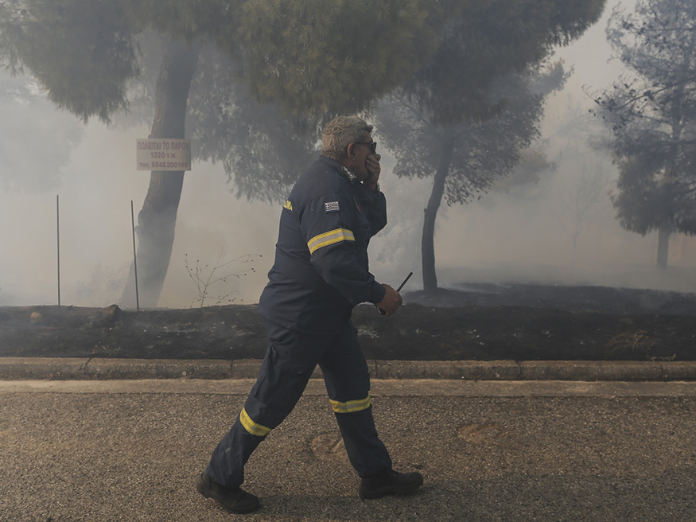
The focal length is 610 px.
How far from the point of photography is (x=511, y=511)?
2.64 m

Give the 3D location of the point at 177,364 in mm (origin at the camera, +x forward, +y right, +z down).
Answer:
(4732, -1334, 807)

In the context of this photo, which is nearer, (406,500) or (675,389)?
(406,500)

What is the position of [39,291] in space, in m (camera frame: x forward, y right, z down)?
(23.31, -11.97, 1.19)

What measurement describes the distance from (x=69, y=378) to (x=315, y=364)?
2893 mm

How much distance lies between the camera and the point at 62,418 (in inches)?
147

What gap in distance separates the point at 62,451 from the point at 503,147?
10.2m

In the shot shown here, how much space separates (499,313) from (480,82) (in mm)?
4201

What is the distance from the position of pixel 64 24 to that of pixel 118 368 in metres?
5.81

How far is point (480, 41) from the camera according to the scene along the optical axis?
356 inches

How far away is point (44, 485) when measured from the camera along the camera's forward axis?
2844 mm

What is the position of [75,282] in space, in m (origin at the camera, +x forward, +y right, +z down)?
(20.56, -9.32, 0.72)

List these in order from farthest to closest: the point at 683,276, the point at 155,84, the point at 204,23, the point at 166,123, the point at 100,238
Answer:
the point at 100,238
the point at 683,276
the point at 155,84
the point at 166,123
the point at 204,23

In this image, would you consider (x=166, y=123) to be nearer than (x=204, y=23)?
No

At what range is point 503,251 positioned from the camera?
29.0m

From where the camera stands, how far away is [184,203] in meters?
16.6

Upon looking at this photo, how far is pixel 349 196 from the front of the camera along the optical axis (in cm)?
259

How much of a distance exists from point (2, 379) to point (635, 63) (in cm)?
1064

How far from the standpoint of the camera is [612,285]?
16918 mm

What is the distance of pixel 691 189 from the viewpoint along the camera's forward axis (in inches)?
382

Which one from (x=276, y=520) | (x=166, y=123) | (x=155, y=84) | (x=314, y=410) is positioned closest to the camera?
(x=276, y=520)

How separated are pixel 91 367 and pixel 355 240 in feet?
10.2
